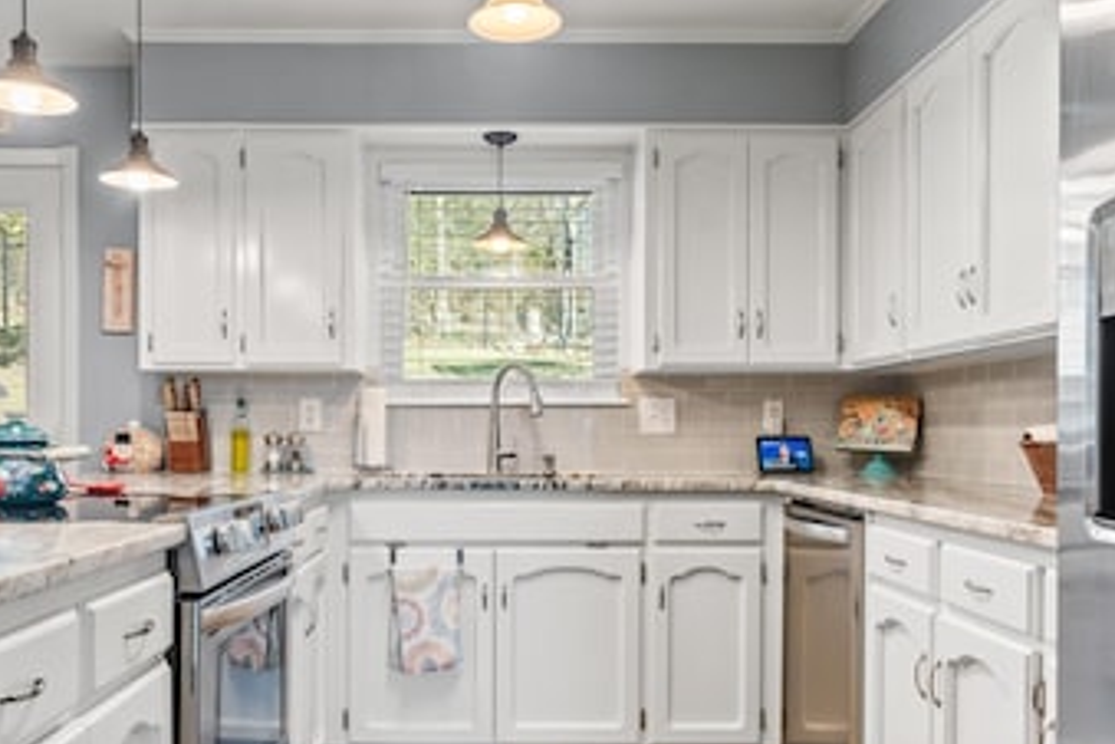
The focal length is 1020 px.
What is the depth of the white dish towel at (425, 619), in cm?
320.9
